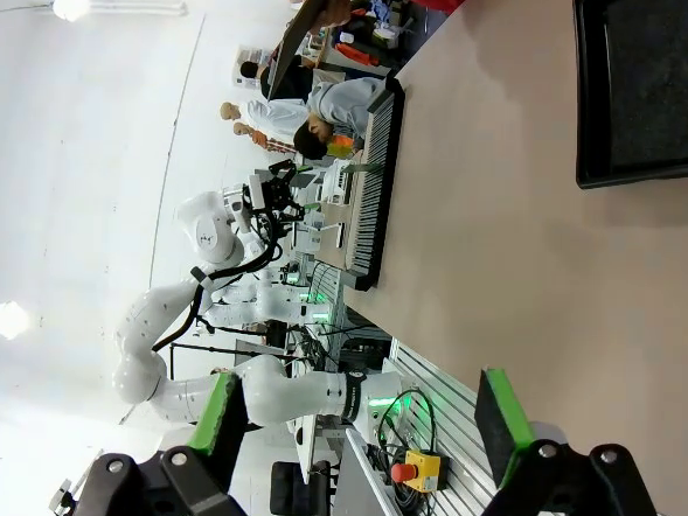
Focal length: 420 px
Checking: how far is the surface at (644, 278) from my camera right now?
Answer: The surface at (644, 278) sits about 244 mm away.
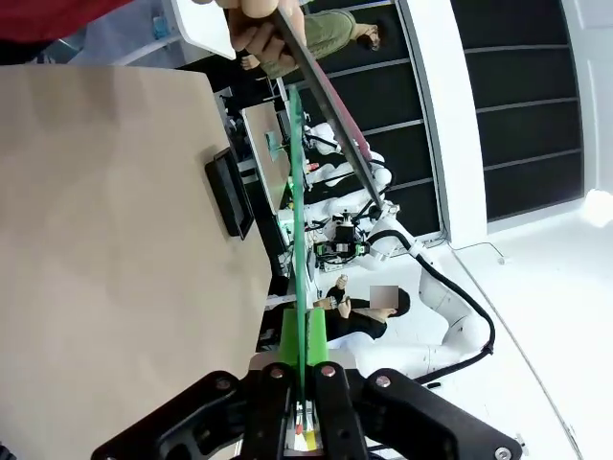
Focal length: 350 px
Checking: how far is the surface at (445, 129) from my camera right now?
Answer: The surface at (445, 129) sits about 4213 mm away.
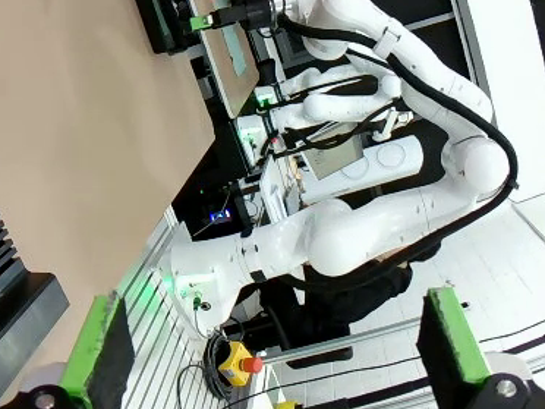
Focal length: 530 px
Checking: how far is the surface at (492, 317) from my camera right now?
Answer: The surface at (492, 317) sits about 3553 mm away.
